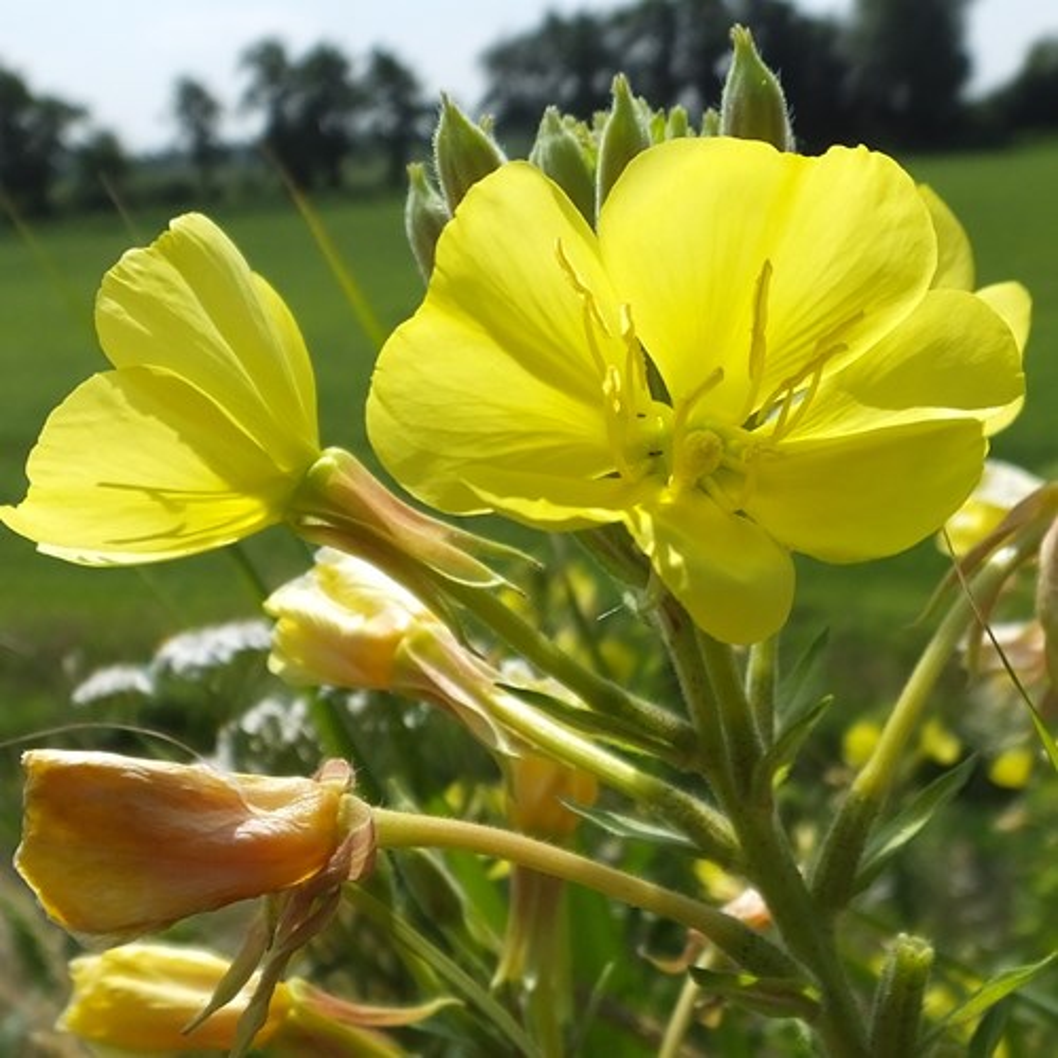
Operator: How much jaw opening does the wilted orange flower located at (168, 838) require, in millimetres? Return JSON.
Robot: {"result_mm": 12}
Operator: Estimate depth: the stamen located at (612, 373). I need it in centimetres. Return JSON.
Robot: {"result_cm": 22.1}
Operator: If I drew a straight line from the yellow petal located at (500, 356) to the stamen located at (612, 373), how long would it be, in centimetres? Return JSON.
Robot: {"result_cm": 1.0}
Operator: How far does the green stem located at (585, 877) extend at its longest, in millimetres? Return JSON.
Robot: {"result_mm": 38}
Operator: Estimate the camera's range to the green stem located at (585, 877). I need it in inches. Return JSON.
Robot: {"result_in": 9.2}
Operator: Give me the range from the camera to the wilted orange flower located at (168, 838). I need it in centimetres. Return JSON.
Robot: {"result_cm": 21.4}
